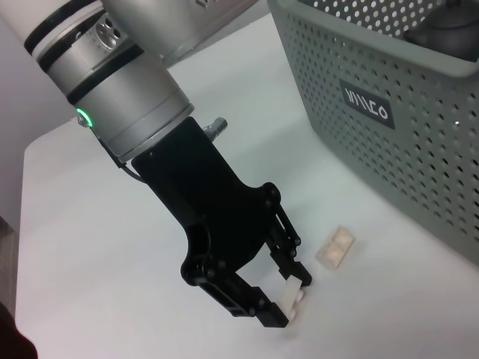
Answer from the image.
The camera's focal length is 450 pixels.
The small white block near (x=330, y=256) appears at a camera distance of 342 mm.
The estimated width of the small white block near (x=330, y=256) is 16 mm.
The real-world length of the small white block near (x=330, y=256) comes to approximately 33 mm.
